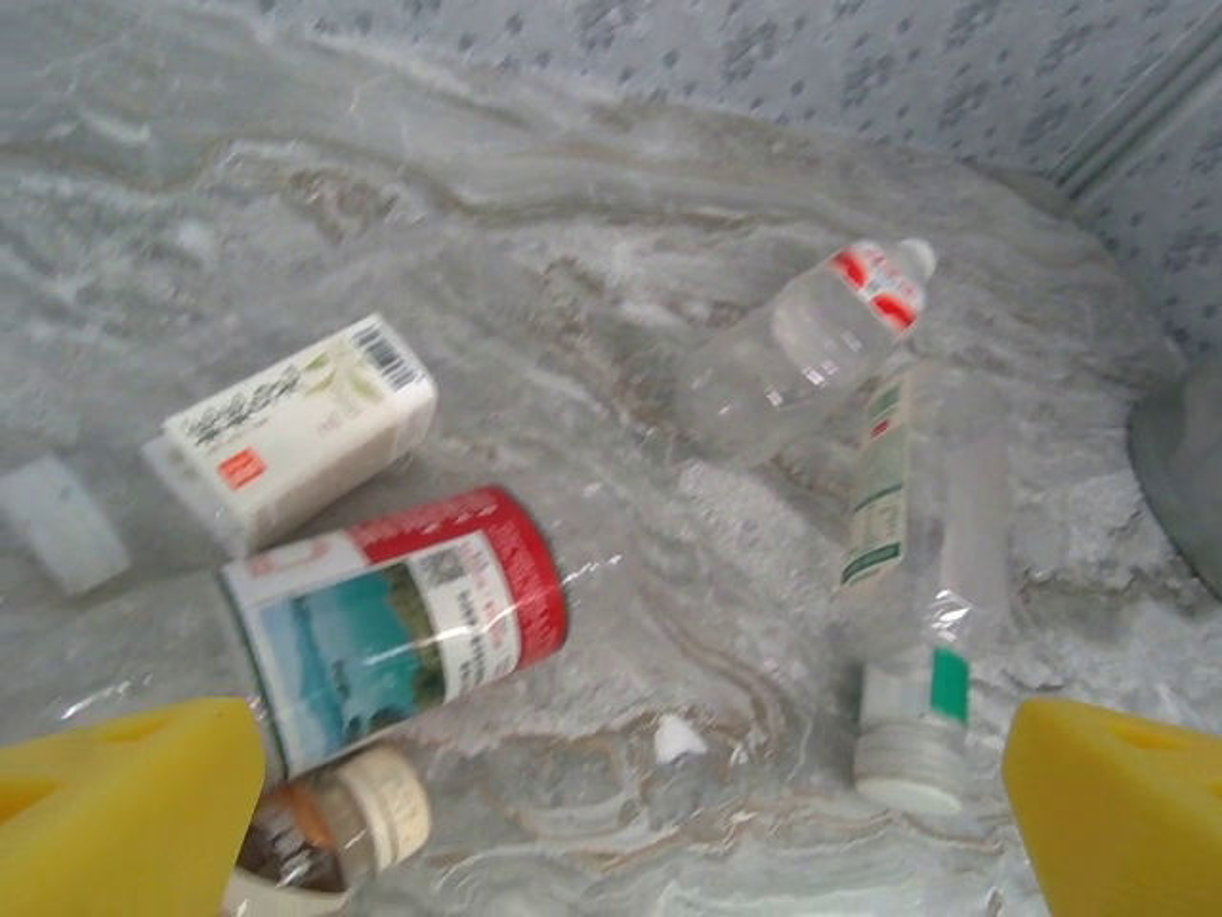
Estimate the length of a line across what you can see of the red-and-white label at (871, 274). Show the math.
True size ~ 5.2 cm
Endpoints: (846, 251), (917, 318)
Apparent size = sqrt((917 - 846)**2 + (318 - 251)**2) = 98 px
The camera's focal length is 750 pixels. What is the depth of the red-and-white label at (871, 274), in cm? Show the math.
Distance from the camera = focal length * true size / apparent size = 750 * 5.2 / 98 = 39.8 cm
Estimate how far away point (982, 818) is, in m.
0.321
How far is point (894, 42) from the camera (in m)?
0.569
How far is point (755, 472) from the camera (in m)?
0.374
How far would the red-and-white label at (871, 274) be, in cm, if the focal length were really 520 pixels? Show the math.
Distance from the camera = focal length * true size / apparent size = 520 * 5.2 / 98 = 27.6 cm
